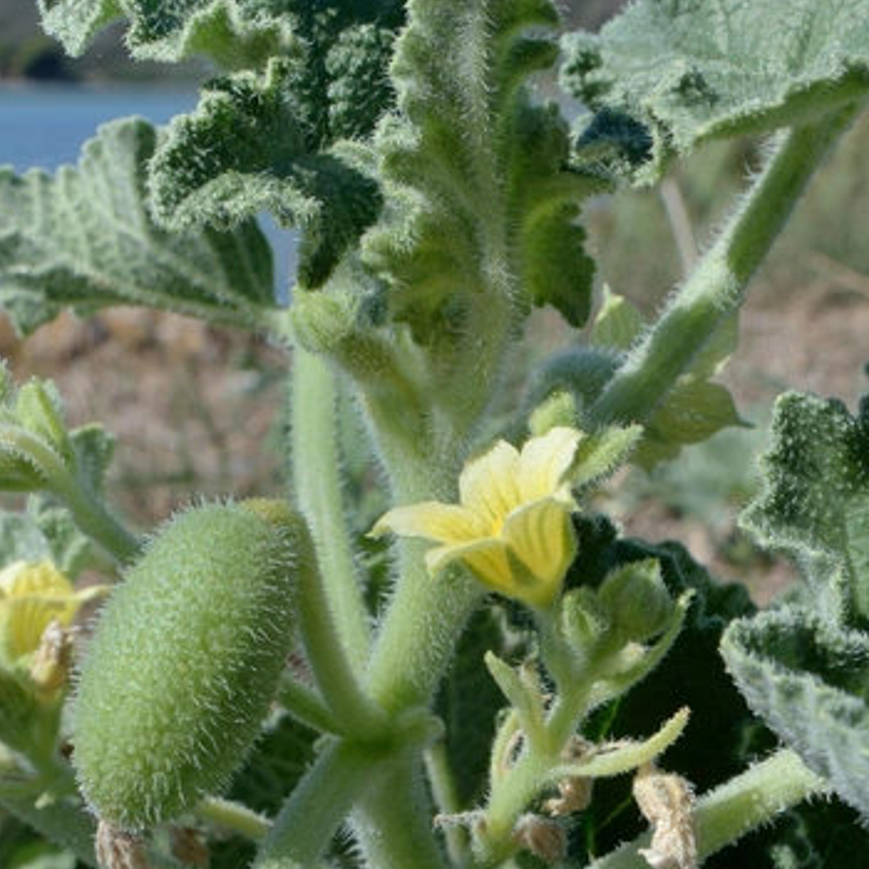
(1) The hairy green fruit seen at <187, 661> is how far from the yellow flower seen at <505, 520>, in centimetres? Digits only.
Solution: 4.2
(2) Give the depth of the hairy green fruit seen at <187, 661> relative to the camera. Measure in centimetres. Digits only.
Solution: 31.7
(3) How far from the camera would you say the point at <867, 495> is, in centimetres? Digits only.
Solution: 34.8
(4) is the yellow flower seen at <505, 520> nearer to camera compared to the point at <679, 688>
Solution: yes
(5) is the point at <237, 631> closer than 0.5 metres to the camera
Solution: yes
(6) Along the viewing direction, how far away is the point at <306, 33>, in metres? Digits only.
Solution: 0.349
